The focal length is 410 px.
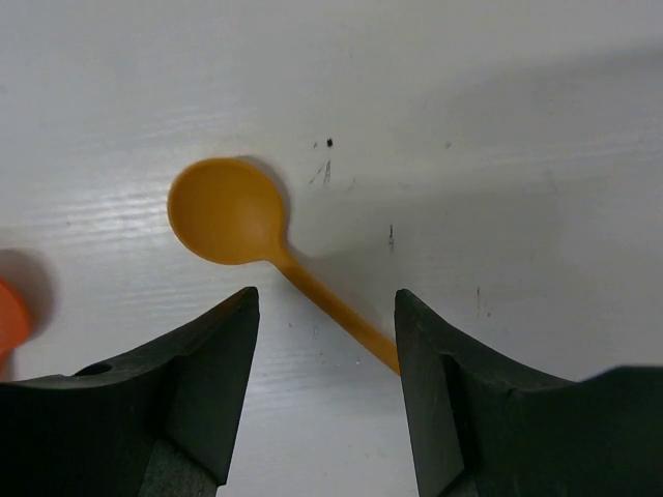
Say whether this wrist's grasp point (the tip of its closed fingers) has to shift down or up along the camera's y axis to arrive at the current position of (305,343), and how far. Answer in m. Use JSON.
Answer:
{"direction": "down", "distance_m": 0.023}

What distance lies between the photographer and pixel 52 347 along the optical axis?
0.180m

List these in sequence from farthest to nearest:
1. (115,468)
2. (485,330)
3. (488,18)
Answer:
(485,330) → (488,18) → (115,468)

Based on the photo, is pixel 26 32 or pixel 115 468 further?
pixel 26 32

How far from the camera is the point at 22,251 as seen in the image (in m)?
0.172

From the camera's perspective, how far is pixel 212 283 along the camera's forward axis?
0.173 metres

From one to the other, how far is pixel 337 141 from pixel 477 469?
0.126m

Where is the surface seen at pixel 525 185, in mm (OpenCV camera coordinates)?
(74, -24, 162)

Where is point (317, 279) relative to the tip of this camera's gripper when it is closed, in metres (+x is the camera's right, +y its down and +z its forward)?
(-0.004, -0.005, 0.022)

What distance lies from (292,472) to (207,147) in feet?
0.494

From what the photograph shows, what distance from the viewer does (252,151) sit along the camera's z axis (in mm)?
163

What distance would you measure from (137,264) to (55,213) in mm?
40

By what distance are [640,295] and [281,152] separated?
16.1 centimetres

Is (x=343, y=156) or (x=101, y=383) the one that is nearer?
(x=101, y=383)

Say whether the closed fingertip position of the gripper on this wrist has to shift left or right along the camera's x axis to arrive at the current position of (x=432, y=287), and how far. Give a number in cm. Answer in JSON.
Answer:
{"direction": "right", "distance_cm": 4.4}

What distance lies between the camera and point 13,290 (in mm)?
175

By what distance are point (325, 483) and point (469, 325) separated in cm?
10.0

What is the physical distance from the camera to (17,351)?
0.180m

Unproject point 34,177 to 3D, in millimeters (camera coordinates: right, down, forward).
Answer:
(-127, -28, 166)

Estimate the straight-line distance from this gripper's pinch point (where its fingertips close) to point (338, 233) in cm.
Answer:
3.1

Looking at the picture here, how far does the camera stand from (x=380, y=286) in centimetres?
17.1

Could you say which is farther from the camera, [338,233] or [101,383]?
[338,233]

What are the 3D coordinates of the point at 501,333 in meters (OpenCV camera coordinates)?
(0.069, 0.038, 0.173)

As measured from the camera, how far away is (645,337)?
0.564 ft

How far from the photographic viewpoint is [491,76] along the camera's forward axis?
15.5 centimetres

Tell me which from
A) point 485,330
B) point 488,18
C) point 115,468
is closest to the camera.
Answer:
point 115,468

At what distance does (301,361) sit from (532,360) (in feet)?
0.329
